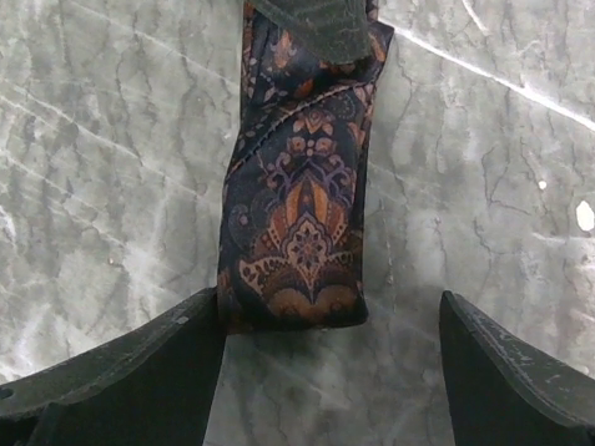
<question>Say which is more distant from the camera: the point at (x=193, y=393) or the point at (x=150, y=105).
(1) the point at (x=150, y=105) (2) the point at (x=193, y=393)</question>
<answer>1</answer>
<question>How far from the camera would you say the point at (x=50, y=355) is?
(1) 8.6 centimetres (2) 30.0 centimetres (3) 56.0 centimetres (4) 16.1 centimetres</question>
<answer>4</answer>
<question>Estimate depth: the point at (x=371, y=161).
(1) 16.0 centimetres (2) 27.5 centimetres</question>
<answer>1</answer>
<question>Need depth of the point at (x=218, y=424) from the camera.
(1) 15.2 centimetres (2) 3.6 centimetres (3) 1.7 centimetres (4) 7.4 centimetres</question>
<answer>1</answer>
